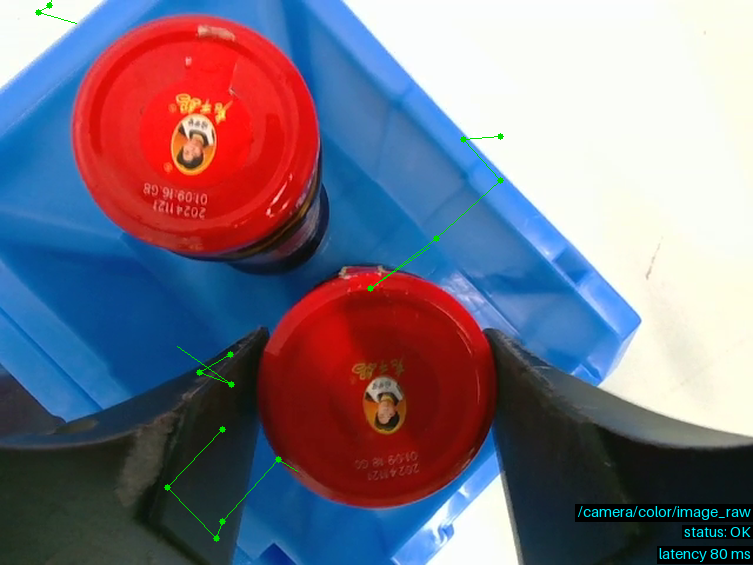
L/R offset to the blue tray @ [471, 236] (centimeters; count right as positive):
+4.1
